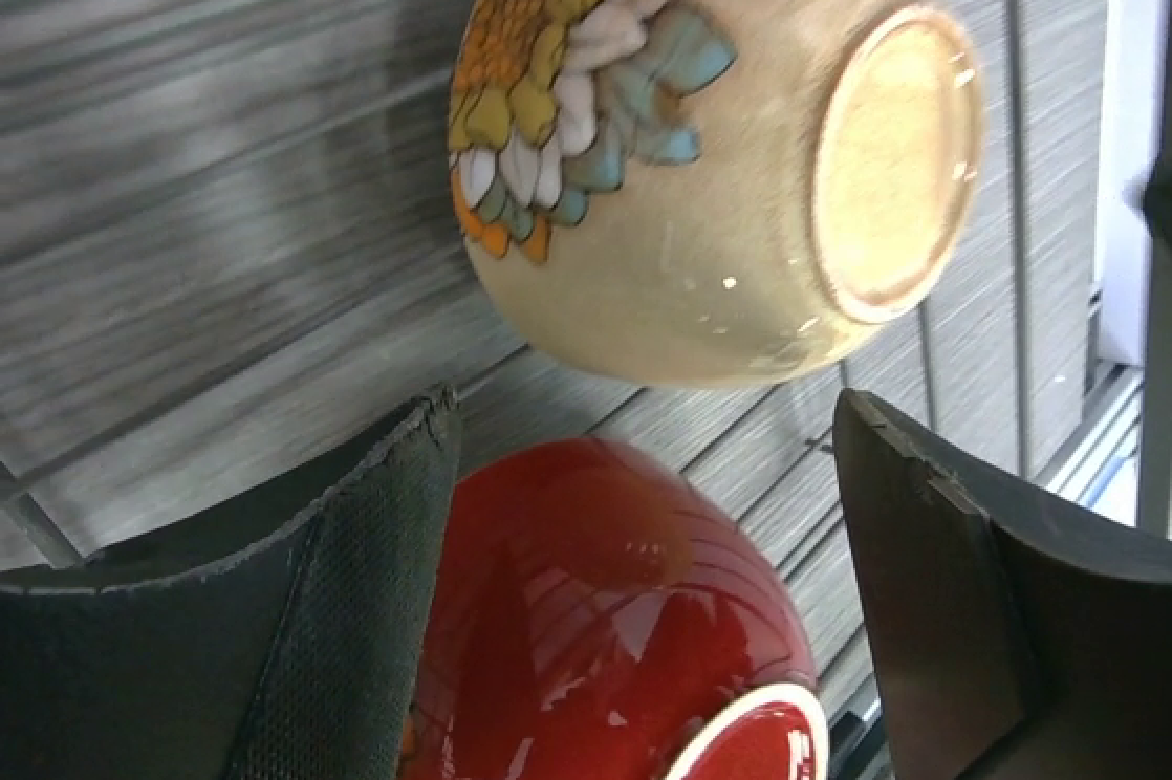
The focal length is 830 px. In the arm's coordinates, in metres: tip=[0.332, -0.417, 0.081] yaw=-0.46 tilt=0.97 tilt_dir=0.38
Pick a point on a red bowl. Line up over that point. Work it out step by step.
Red bowl: pixel (609, 636)
Going straight down, the gripper lands at: (552, 370)
Offset right in the picture ≈ -0.016 m (as if seen from straight overhead; perspective puts the point's pixel right of the landing spot)
Offset up in the picture ≈ -0.037 m
Picture right, in the arm's axes = (cos(yaw), sin(yaw)) = (cos(-0.46), sin(-0.46)) = (0.896, -0.444)
Picture up, in the arm's axes = (-sin(yaw), cos(yaw)) = (0.444, 0.896)
Move = offset right × picture right + offset up × picture up = -0.016 × (0.896, -0.444) + (-0.037) × (0.444, 0.896) = (-0.031, -0.026) m
New position = tip + move = (0.332, -0.417) + (-0.031, -0.026) = (0.301, -0.443) m
Distance to move = √((-0.031)² + (-0.026)²) = 0.040 m
Lined up already (within 0.02 m)? 0.040 ≥ 0.02, so no
